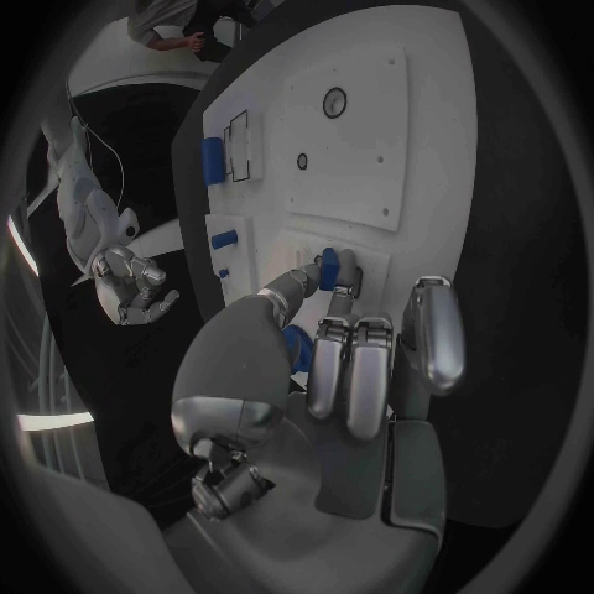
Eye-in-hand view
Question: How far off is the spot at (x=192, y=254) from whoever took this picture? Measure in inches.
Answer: 19.3 inches

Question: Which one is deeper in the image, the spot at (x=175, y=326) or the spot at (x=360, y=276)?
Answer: the spot at (x=175, y=326)

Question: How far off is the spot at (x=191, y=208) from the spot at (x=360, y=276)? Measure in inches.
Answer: 18.8 inches

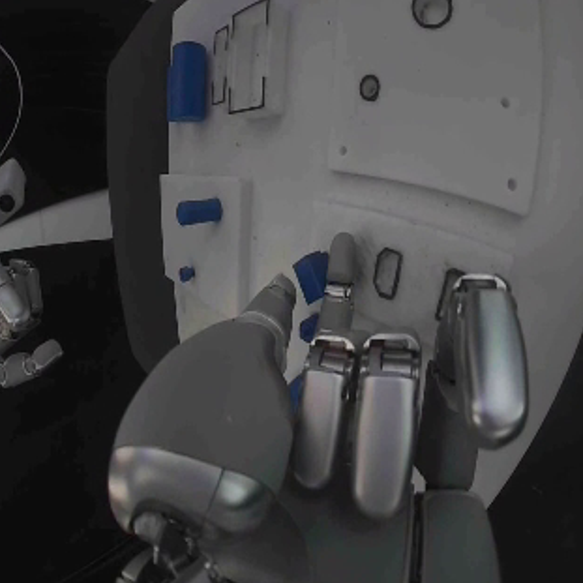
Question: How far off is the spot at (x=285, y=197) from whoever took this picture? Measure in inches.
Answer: 7.3 inches

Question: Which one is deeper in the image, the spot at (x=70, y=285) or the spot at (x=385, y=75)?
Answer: the spot at (x=70, y=285)

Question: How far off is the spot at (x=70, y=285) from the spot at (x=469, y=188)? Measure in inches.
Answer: 58.4 inches

